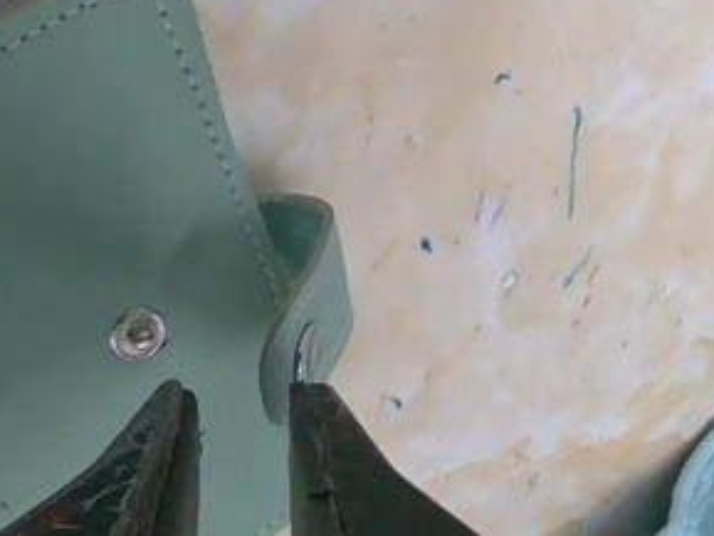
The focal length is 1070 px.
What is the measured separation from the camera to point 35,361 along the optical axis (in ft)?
0.51

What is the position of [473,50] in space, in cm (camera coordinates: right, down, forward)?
(2.1, -4.1, 20.2)

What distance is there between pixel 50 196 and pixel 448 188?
3.42 inches

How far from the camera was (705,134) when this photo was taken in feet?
0.81

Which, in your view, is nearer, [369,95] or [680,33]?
[369,95]

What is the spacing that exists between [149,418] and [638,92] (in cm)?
14.6

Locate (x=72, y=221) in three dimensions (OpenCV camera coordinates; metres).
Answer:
(-0.041, -0.007, 0.152)

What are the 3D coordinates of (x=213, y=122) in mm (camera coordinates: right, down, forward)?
(-22, -22, 158)

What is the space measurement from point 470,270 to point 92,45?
0.336ft

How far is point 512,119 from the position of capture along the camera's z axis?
8.42 inches

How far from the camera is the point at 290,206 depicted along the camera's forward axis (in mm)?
177

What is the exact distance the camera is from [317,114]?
188 mm

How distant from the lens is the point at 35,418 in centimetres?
15.9

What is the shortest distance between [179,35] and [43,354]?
0.05 m

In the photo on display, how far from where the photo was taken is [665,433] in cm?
28.2

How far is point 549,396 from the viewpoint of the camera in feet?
0.82

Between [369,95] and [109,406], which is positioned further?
[369,95]

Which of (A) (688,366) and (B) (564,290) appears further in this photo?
(A) (688,366)

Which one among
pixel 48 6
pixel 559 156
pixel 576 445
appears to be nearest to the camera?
pixel 48 6

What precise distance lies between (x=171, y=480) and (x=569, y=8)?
0.14 meters

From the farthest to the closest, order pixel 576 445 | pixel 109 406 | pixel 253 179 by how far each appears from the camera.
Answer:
pixel 576 445 → pixel 253 179 → pixel 109 406

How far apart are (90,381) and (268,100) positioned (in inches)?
2.22

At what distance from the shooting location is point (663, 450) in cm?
28.4
